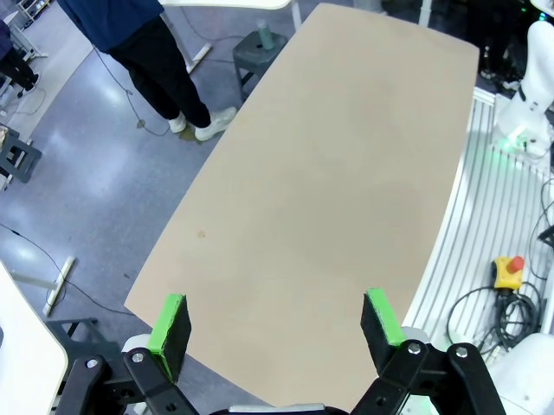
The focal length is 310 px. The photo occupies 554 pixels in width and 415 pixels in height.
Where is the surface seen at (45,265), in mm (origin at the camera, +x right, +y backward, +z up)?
(-1726, -1884, -396)

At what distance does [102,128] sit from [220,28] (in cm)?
131.2

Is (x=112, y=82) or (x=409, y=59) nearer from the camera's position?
(x=409, y=59)

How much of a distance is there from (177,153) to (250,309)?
60.77 inches

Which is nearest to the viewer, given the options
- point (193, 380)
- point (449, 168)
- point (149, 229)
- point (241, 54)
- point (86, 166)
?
point (449, 168)

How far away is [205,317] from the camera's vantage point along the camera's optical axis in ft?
2.195

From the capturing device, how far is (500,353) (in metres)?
0.597

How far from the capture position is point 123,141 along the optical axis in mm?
2111

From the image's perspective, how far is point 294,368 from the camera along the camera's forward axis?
0.597 meters

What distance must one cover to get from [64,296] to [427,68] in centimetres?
236.0

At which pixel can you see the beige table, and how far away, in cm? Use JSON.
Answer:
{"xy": [329, 173], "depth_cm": 73.6}

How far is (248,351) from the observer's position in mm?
627

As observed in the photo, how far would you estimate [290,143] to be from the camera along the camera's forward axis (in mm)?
784

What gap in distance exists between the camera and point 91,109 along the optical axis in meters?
2.363

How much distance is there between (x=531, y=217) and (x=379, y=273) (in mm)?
567

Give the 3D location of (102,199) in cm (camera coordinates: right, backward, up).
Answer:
(-120.7, -196.1, 9.6)

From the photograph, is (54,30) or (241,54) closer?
(241,54)

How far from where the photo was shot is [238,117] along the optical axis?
0.847m
